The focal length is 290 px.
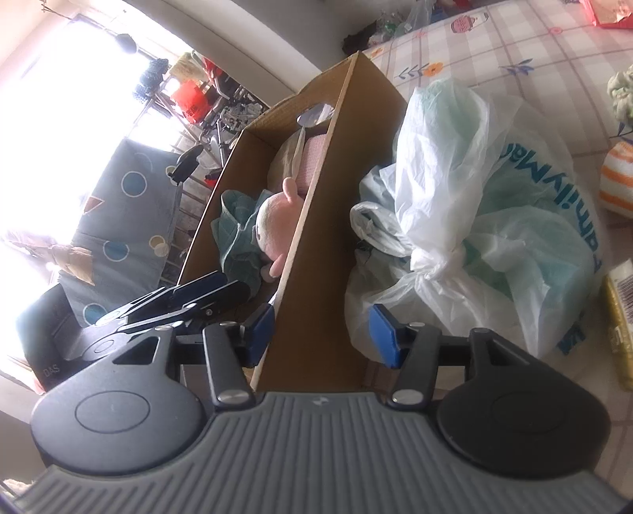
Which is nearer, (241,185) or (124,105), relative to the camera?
(241,185)

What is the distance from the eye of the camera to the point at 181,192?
2.26 meters

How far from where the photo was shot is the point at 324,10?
150.4 cm

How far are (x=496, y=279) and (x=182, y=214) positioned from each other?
2.52m

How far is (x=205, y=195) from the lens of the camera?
2.35m

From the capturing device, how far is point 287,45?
52.89 inches

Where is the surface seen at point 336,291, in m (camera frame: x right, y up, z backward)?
(0.013, -0.042, -0.244)

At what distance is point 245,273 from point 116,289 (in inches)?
83.84

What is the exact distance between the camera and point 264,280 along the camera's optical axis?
0.43 metres

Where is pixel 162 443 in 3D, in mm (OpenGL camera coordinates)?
(-28, -36, -38)

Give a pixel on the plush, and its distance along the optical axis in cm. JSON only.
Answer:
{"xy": [273, 222], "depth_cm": 36.3}

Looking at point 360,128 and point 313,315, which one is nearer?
point 313,315

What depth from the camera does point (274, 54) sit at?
1427mm

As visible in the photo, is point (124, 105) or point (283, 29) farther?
point (124, 105)

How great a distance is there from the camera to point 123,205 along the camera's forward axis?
1.95m

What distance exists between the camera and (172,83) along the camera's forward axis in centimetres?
222.0

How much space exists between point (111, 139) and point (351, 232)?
257.3 cm

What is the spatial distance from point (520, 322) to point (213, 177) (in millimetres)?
1823
